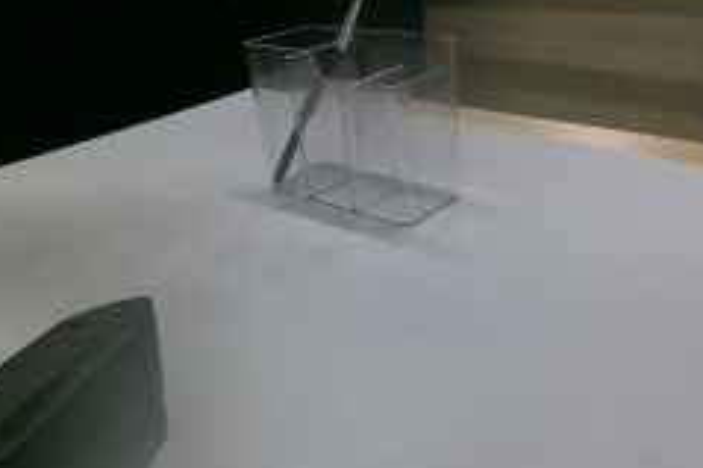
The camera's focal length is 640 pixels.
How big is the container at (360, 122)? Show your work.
Physical span ≈ 11.5 cm
Edge pixels: (351, 36), (351, 210)
Span in the image = 210 - 36 = 174 px
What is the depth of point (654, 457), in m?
0.216
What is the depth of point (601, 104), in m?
1.568
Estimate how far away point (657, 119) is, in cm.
150.1
